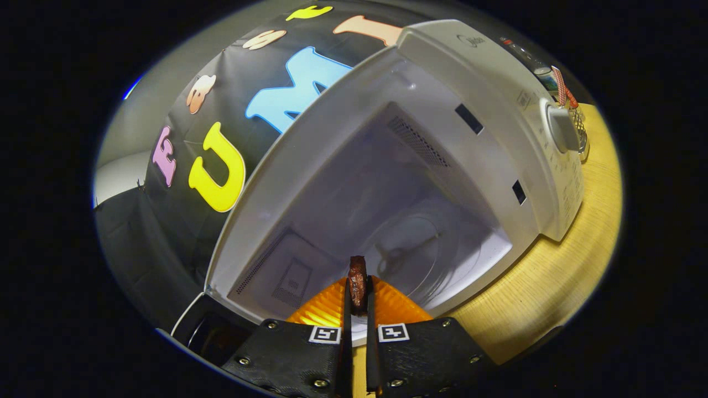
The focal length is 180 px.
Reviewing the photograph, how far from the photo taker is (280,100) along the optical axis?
16.10 inches

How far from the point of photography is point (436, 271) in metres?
0.162

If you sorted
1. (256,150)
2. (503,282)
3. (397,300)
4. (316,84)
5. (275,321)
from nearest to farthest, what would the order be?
(275,321), (397,300), (503,282), (316,84), (256,150)

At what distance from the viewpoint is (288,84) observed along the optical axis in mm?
388

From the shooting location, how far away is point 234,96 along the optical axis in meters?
0.404

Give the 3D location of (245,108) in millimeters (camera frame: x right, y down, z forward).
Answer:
(-377, -369, 421)

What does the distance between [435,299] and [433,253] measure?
0.205 feet

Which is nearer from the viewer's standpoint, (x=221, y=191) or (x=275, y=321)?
(x=275, y=321)

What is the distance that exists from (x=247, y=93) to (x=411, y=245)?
69.1cm

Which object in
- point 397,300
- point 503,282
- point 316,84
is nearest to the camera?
point 397,300

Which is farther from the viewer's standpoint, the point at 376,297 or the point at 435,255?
the point at 435,255

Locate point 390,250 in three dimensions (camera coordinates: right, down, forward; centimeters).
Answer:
(4.3, 7.1, 24.4)

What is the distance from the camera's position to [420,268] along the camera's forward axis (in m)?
0.183

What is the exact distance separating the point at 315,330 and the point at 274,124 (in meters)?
0.558

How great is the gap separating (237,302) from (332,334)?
0.148 meters

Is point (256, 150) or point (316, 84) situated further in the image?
point (256, 150)

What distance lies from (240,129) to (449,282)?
26.38 inches

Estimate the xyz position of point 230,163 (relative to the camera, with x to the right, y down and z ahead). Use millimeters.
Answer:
(-429, -164, 477)

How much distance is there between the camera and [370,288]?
0.373 ft

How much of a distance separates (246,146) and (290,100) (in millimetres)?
212

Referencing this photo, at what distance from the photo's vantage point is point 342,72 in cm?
36.3

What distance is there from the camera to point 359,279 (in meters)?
0.117

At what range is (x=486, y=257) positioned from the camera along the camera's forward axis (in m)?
0.123
